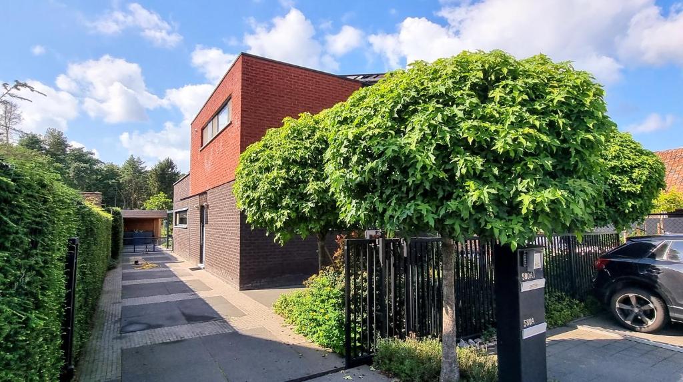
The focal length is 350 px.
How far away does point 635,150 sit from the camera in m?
6.45

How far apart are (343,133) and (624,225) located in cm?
595

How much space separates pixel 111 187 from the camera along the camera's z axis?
48.2 metres

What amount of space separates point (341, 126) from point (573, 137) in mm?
1957

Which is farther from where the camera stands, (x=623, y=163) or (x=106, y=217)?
(x=106, y=217)

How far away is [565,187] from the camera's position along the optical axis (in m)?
2.72

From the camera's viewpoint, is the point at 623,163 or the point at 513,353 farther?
the point at 623,163

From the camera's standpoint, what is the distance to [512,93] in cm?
287

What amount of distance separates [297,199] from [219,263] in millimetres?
5944

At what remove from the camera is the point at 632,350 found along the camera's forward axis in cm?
483

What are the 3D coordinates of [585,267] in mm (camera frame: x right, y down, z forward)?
(4956, 1555, 7133)

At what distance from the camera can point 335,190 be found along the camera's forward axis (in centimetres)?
355

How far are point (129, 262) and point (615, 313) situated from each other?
16.9m

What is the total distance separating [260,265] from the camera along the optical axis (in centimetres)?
890

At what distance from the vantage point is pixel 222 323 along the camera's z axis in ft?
20.0

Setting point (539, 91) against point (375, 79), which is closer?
point (539, 91)

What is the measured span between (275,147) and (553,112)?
434 cm

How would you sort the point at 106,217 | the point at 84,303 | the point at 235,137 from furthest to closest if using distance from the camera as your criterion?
1. the point at 106,217
2. the point at 235,137
3. the point at 84,303

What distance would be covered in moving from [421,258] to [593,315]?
4382mm

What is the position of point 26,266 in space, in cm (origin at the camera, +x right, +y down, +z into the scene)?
(-202, 48, 225)

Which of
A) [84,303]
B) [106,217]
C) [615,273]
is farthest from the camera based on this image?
[106,217]

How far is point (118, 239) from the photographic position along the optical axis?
15.6m

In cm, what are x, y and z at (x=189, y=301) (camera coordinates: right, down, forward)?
(-335, 244, 774)
